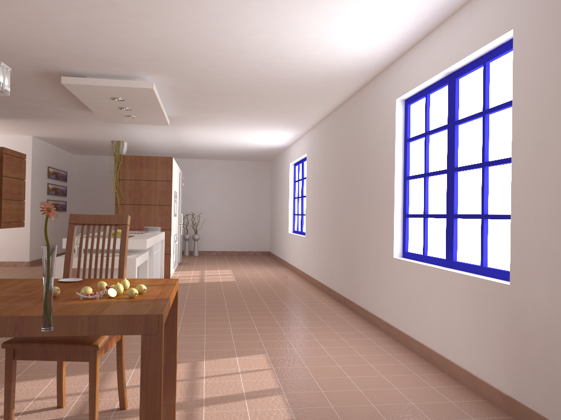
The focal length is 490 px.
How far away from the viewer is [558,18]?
2362 millimetres

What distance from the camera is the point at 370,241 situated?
5002 mm

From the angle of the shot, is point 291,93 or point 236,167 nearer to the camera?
point 291,93

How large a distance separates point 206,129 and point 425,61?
16.3ft

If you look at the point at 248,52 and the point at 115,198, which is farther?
the point at 115,198

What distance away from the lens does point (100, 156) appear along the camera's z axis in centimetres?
1234

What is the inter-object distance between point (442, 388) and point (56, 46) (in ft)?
13.3

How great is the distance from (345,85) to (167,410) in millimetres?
3904

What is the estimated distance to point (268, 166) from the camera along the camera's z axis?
1298 cm

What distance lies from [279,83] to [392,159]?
1599mm

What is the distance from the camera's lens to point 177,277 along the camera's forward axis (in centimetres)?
810

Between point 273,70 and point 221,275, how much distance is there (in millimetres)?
4585

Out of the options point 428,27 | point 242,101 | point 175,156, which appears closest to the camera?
point 428,27

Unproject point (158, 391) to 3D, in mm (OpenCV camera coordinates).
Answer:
(-406, 602, 1611)

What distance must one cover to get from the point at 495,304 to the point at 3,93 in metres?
2.78

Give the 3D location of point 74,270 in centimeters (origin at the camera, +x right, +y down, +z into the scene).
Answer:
(-374, 110, 882)

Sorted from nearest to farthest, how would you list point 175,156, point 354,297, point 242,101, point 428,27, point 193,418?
point 193,418 → point 428,27 → point 354,297 → point 242,101 → point 175,156

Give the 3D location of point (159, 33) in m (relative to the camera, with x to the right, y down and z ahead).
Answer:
(-0.96, -1.40, 3.85)

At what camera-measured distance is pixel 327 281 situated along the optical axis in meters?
6.72

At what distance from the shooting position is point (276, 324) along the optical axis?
4780 millimetres

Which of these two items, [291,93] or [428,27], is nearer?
[428,27]

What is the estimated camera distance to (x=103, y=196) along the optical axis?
40.5 ft

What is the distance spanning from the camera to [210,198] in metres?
12.7
